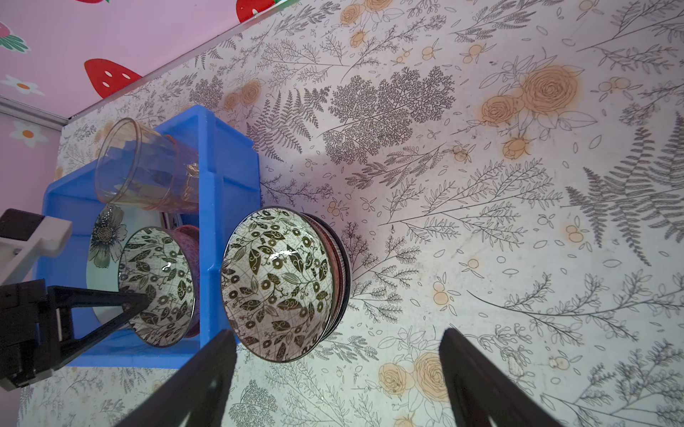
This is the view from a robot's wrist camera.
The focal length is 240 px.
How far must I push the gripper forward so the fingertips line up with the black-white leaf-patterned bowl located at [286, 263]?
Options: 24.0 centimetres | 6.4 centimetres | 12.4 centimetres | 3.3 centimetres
12.4 centimetres
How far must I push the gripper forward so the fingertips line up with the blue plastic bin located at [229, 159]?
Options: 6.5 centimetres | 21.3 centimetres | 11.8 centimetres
21.3 centimetres
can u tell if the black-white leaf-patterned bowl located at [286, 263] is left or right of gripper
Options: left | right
left
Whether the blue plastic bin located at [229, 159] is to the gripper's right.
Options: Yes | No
No
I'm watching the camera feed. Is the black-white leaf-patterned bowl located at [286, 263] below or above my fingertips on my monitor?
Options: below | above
above
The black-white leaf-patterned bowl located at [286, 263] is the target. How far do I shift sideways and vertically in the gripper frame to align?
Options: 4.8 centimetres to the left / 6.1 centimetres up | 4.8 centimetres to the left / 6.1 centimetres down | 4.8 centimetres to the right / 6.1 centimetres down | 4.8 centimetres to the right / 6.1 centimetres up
4.8 centimetres to the left / 6.1 centimetres down
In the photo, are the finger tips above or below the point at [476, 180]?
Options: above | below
below
